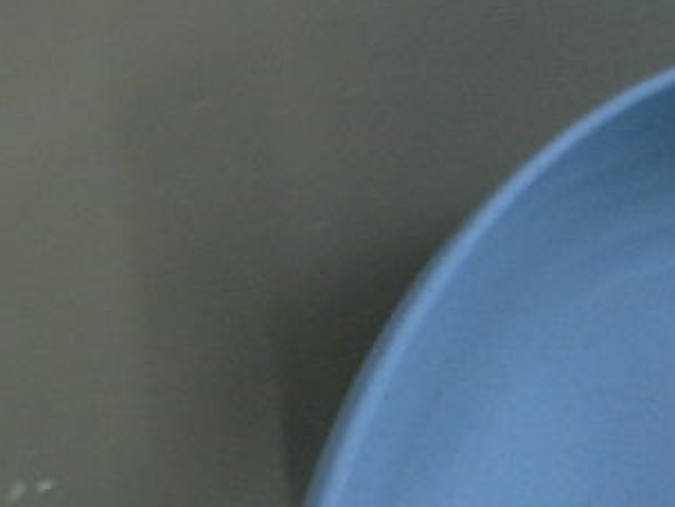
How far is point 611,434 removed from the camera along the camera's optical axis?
20.0 centimetres

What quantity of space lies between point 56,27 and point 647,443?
132 mm

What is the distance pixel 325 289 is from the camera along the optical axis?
19.2cm

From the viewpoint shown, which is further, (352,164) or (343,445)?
(352,164)

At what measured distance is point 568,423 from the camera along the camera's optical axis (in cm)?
19.6

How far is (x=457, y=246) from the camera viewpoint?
0.542ft

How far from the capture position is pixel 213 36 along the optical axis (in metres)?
0.19

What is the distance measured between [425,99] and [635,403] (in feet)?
0.22

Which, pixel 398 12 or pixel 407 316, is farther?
pixel 398 12

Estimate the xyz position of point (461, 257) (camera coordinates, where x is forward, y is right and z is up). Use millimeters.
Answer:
(166, 19, -1)

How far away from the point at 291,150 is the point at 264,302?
28 mm

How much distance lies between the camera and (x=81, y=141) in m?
0.18

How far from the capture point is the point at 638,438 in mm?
203

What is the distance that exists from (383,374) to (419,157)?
55 millimetres

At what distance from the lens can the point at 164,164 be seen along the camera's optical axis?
18.2 centimetres

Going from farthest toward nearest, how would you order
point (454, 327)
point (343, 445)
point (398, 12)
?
point (398, 12) > point (454, 327) > point (343, 445)

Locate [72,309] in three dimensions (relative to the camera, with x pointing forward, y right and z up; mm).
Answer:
(177, -46, -10)

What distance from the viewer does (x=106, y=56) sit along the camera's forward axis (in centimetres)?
18.0

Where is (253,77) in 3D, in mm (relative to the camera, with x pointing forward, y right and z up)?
(188, -15, 32)

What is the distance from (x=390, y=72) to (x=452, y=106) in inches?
0.55

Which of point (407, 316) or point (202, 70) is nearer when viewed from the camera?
point (407, 316)

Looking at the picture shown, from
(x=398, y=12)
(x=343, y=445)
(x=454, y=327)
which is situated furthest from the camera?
(x=398, y=12)
